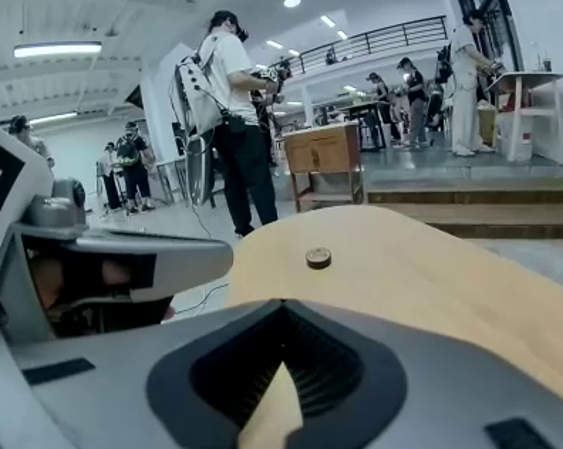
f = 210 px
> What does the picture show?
A gripper is held over a light tan tabletop with a small round object on it, in a large bright room where several people stand, some wearing backpacks and working at tables.
> Say the depth of the disc located at x=317, y=260.
0.44 m
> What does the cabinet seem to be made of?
It seems to be made of wood.
